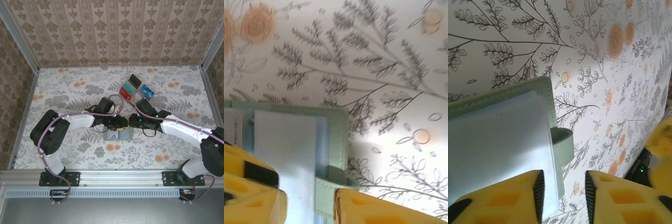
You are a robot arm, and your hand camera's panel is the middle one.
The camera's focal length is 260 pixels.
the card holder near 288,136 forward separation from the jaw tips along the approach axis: 6.9 centimetres
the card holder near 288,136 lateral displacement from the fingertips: Left by 1.0 centimetres
